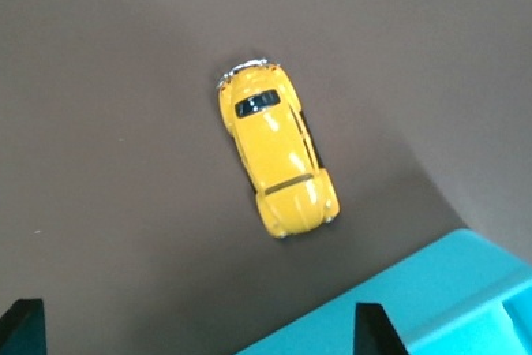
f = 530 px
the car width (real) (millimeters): 42
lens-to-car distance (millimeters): 302
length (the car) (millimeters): 109
